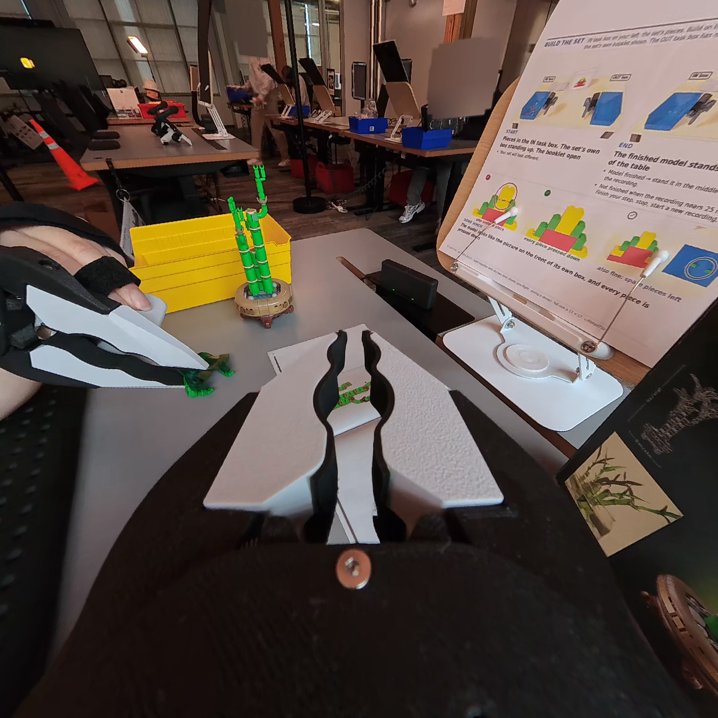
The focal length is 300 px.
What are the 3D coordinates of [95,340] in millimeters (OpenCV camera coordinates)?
(-185, -13, 211)

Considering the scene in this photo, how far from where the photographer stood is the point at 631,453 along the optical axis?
22.6 cm

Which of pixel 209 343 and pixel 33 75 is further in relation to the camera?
pixel 33 75

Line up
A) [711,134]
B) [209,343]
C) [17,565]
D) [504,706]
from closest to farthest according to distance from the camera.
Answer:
[504,706], [711,134], [17,565], [209,343]

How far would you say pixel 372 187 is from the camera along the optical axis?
3261mm

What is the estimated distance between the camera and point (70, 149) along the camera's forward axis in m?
4.898

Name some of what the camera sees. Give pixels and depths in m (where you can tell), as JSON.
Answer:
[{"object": "instruction sheet", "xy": [582, 194], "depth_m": 0.300}, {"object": "partly built bamboo model", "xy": [258, 264], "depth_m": 0.496}, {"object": "open instruction booklet", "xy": [307, 359], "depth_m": 0.112}, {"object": "yellow bin", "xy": [186, 256]}]

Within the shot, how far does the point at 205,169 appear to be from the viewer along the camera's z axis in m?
1.502

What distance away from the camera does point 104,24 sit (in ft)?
16.030

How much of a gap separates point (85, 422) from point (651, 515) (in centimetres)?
58.8

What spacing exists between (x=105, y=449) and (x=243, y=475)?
40.9 centimetres

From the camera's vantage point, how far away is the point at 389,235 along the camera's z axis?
9.189 ft

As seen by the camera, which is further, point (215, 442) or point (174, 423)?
point (174, 423)

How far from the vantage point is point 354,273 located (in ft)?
2.302

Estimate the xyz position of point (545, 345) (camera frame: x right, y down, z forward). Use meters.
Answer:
(0.308, -0.022, 0.496)

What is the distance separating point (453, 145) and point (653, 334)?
2.402m

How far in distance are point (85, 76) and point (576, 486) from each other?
25.370ft

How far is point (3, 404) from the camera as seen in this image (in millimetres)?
340
